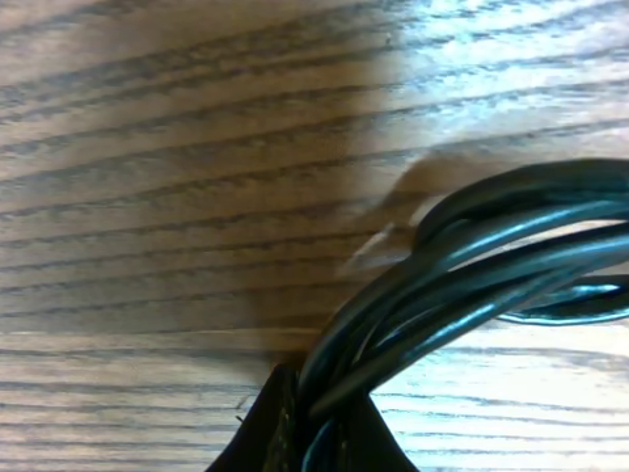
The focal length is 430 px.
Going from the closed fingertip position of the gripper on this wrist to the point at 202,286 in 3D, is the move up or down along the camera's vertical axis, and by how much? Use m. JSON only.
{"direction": "up", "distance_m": 0.024}

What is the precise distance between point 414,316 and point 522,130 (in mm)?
40

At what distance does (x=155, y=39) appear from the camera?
0.072m

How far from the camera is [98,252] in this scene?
86mm

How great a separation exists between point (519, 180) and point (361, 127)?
3.0 cm

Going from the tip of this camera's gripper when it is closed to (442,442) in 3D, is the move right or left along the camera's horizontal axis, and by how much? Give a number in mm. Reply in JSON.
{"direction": "right", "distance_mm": 30}

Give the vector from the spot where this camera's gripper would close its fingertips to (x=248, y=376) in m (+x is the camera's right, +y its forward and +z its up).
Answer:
(-0.016, 0.002, 0.002)

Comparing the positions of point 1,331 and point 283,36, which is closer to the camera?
point 283,36

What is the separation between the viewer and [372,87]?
0.243 feet

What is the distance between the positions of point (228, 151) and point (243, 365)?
0.048 metres

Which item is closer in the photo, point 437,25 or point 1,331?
point 437,25

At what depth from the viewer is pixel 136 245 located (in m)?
0.086

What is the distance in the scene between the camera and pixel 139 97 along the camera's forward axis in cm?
7.6

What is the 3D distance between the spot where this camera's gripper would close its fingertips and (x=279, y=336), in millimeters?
15

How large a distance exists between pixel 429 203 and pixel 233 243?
39mm

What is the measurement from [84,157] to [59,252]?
21 millimetres

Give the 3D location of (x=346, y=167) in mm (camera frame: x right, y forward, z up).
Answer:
(6, 79, 13)

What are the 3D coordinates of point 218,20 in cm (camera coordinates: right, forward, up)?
(-1.6, 7.1, 3.6)

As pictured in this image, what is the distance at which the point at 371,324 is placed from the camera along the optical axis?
0.278 ft

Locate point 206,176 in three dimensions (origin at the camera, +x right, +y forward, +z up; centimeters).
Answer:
(-2.0, 8.0, 1.1)

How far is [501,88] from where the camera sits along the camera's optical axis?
0.073m

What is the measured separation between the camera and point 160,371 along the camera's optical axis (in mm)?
97

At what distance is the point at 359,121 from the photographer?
7.6 centimetres

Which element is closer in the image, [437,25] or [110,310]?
[437,25]
